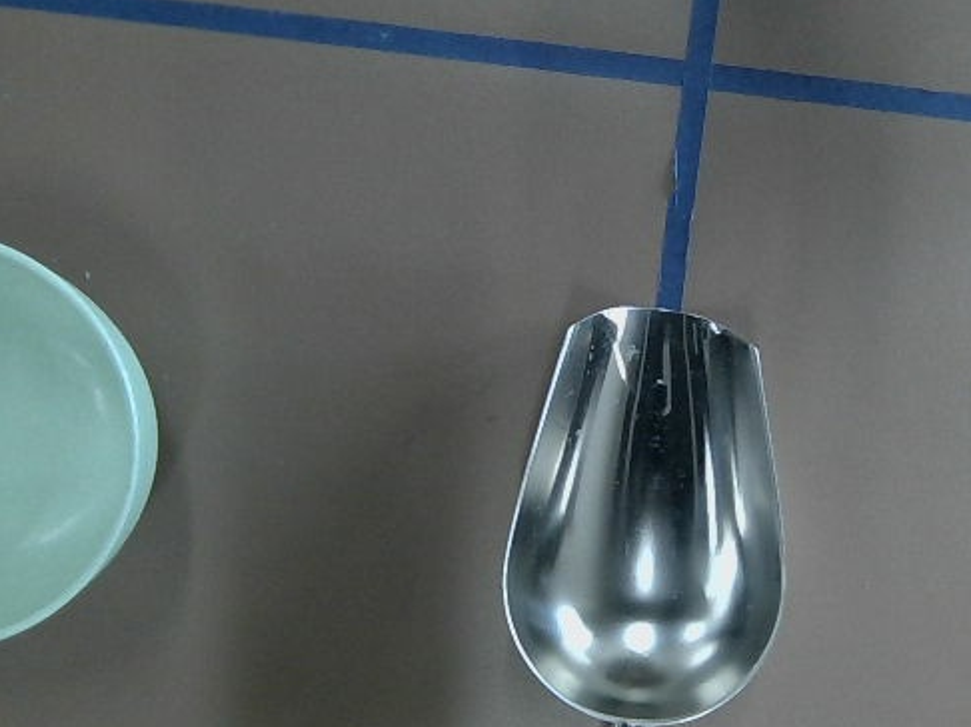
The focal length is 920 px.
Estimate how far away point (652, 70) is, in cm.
35.0
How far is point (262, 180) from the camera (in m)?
0.349
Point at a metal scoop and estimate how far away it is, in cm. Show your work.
Location: (644, 530)
Edge pixels: (506, 608), (778, 608)
Apparent size = 778 - 506 = 272 px
Physical size: about 9.9 cm
Distance from the camera = focal length * physical size / apparent size = 920 * 9.9 / 272 = 33.5 cm
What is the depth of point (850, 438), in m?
0.357
